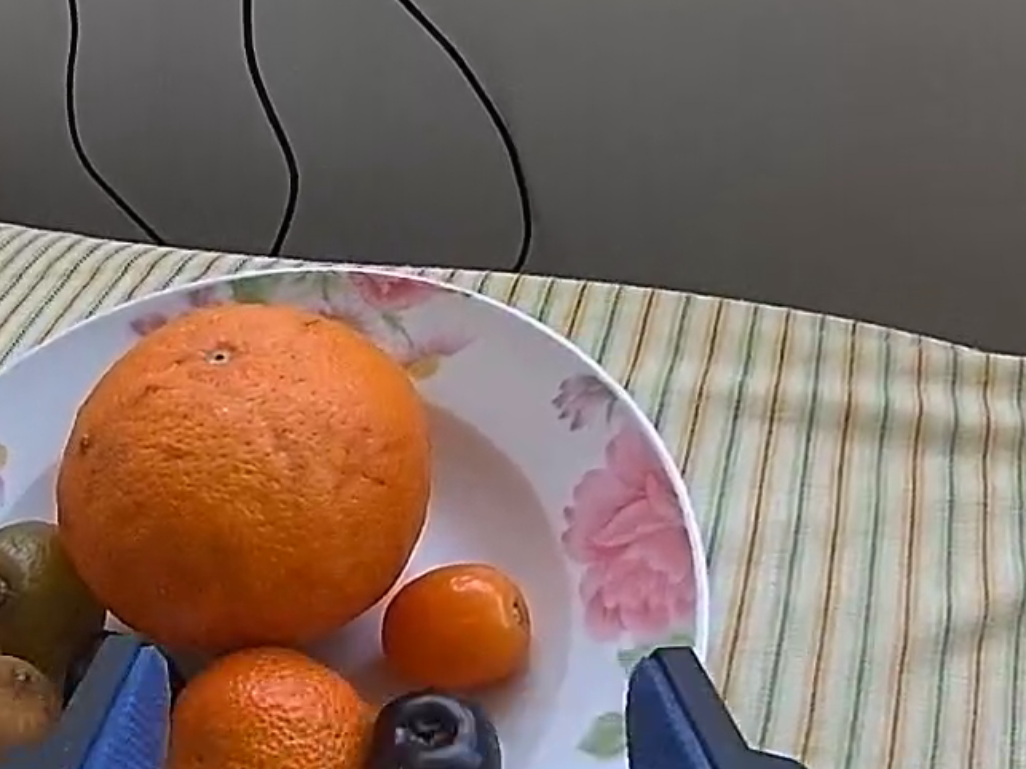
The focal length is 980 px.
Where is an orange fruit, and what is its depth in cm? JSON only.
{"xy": [244, 460], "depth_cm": 15.8}
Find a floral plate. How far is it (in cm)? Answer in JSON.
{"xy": [556, 481], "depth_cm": 19.8}
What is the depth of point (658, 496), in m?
0.18
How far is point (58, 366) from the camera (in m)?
0.23
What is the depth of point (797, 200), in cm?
39.3
